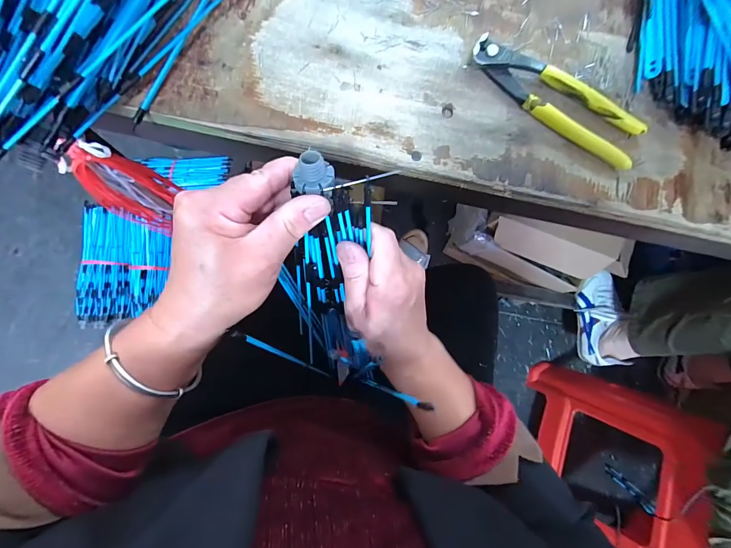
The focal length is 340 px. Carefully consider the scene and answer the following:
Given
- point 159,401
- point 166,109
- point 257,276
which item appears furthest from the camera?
point 166,109

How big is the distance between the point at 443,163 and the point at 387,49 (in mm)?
112

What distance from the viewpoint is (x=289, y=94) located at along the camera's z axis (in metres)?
0.28

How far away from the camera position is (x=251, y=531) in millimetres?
151

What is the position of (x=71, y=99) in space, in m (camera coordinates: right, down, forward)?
(-0.188, -0.111, 0.218)

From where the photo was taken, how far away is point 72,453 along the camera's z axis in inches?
7.47

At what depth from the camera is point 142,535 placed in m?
0.14

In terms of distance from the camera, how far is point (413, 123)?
28.6 centimetres

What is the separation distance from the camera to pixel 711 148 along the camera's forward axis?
32.1 centimetres

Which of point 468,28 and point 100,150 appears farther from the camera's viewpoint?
point 100,150

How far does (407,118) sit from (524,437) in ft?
0.89

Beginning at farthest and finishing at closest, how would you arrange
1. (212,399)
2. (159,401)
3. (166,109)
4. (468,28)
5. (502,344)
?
(502,344) → (212,399) → (468,28) → (166,109) → (159,401)

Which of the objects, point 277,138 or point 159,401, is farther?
point 277,138

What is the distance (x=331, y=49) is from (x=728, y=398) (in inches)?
44.43

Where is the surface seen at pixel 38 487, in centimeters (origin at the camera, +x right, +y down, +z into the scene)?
(-17.6, 11.5, 18.3)

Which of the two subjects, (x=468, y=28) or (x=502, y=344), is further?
(x=502, y=344)

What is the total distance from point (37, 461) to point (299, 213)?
0.19m

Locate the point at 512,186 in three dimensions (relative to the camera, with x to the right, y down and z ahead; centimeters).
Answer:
(12.5, -7.4, 28.9)

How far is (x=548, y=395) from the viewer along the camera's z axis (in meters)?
0.97

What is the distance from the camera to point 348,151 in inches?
10.90

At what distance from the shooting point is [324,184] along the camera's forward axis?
0.20 metres

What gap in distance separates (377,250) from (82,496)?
0.23 m

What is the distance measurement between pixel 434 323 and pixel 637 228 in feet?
0.96
